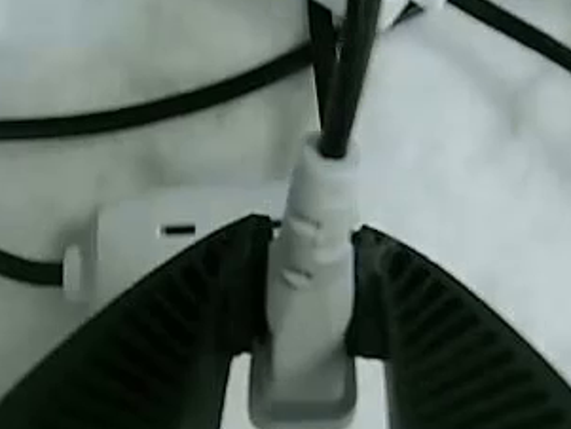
Input: How far is the white plug at x=300, y=338 from where the picture was taken?
Output: about 0.122 m
Input: From the camera, how far is the surface at x=365, y=204?
Output: about 0.188 m
Input: What's the depth to the surface at x=260, y=232?
Output: about 0.134 m
